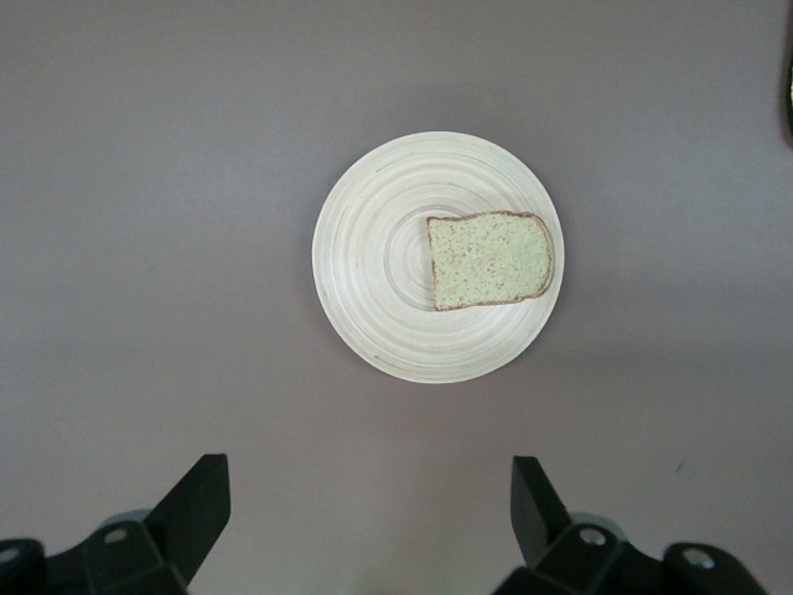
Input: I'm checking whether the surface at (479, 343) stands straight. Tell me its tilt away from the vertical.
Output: roughly 73°
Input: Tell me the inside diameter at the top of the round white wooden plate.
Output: roughly 285 millimeters
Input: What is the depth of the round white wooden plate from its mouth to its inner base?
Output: roughly 33 millimeters
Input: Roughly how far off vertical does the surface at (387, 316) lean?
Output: roughly 73°
